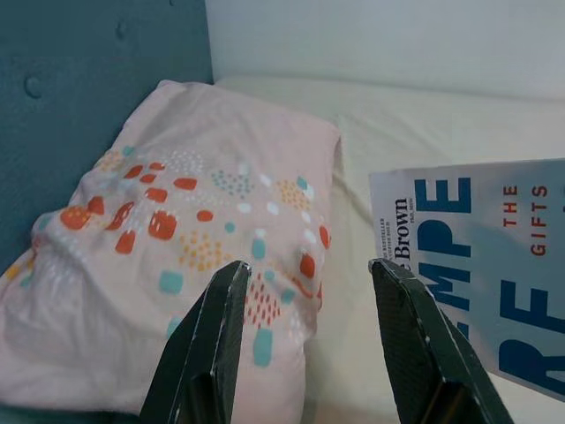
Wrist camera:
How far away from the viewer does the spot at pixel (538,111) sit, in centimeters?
About 92.1 cm from the camera.
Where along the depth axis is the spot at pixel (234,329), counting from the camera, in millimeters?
Looks like 88 mm.
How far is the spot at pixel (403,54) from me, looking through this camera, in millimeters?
The spot at pixel (403,54) sits about 930 mm away.
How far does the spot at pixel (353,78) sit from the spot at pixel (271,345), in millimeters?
approx 809 mm
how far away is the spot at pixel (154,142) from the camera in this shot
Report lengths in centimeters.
Close to 54.8 cm.
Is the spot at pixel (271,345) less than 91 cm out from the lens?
yes
